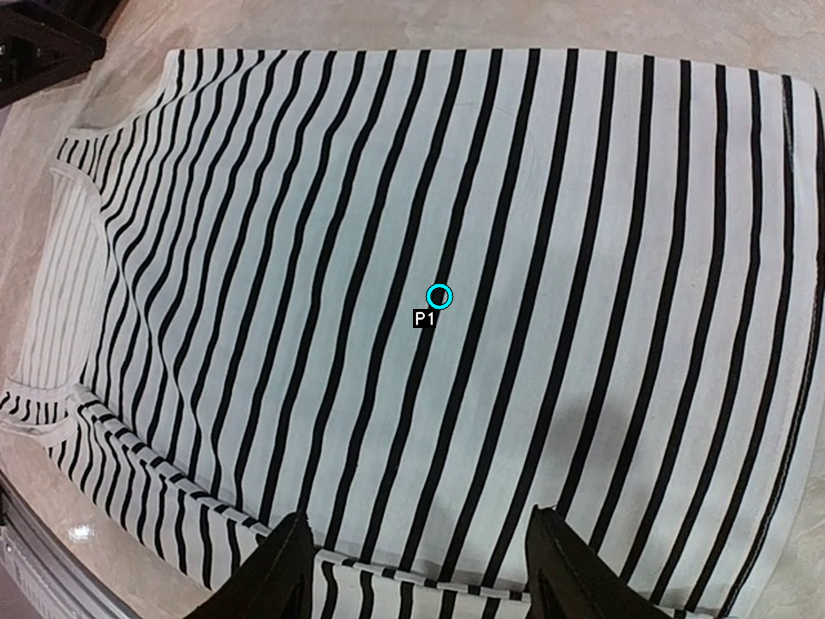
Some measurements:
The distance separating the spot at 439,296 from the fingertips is 11 centimetres.
